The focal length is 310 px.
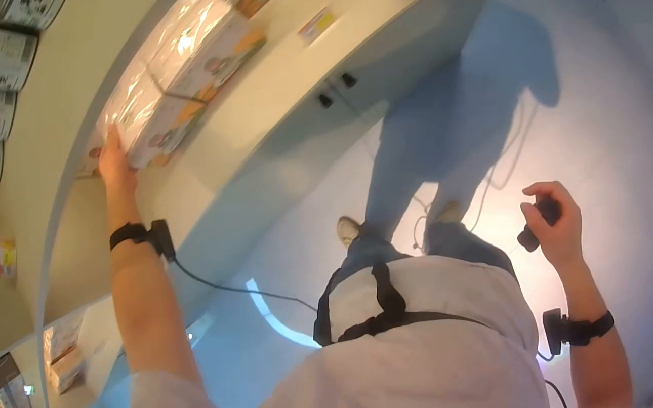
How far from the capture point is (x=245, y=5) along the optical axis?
1.589 ft

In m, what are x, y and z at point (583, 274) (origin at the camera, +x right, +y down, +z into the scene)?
(0.339, 0.095, 0.304)

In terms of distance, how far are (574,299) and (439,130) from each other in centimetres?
103.2

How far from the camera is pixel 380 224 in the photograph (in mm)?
1380

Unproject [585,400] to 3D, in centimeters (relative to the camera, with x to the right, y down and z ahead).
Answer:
(33.6, 27.4, 24.7)

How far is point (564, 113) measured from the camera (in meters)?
1.09

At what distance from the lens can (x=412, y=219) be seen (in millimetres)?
1336

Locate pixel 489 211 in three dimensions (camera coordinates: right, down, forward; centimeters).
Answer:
(71.4, 3.1, 124.5)

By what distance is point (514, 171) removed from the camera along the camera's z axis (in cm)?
119.8

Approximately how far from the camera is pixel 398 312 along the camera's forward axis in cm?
38.1

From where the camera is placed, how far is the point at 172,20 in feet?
1.33

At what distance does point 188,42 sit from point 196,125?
8.00 inches

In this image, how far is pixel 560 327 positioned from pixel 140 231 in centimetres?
65.4

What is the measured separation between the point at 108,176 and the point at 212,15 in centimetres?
30.4

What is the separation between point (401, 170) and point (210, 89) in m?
0.93

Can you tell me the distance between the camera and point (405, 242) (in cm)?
135.1

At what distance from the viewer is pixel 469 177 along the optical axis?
49.17 inches
